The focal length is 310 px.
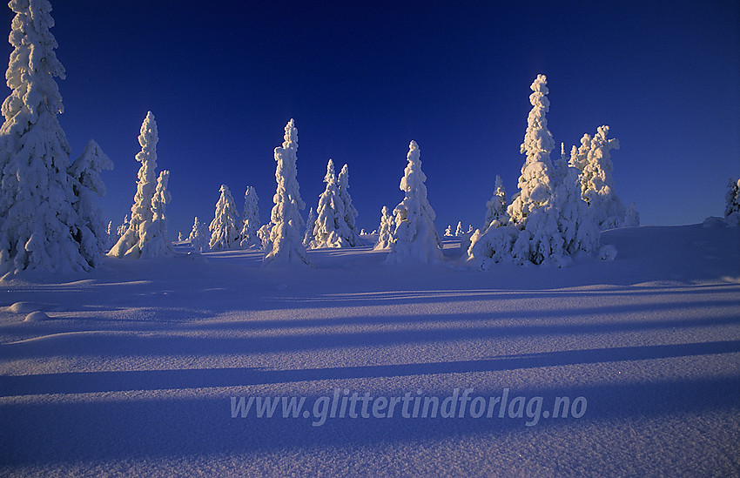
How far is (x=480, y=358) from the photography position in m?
4.19

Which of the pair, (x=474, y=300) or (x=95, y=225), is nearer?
(x=474, y=300)

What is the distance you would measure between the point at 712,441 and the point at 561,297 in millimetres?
6567

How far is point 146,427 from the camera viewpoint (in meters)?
2.67

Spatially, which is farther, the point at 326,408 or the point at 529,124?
the point at 529,124

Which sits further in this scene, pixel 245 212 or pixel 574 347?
pixel 245 212

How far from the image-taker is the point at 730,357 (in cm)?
409

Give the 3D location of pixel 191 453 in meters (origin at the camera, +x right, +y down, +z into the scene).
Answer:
(-1.37, 1.64, 2.35)

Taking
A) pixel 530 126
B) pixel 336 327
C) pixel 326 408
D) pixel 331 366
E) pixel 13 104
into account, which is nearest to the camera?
pixel 326 408

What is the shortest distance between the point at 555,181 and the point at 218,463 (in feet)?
62.5

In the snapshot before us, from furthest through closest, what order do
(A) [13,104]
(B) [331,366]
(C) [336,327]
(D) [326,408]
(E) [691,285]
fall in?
(A) [13,104] → (E) [691,285] → (C) [336,327] → (B) [331,366] → (D) [326,408]

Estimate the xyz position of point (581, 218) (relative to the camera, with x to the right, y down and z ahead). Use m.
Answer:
(11.02, -1.04, 15.88)

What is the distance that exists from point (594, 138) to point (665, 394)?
32.0 m

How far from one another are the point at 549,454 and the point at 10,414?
4755 mm

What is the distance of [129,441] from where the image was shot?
2488 millimetres

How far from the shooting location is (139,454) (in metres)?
2.34

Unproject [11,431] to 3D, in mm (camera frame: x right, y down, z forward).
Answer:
(-3063, 1645, 2611)

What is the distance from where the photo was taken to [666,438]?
2.46 metres

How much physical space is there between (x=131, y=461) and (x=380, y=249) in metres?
29.7

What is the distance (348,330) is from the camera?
5645 millimetres

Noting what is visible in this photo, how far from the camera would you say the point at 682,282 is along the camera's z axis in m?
10.4

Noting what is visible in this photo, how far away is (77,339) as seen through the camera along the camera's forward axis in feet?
15.7

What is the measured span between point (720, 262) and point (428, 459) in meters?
16.0
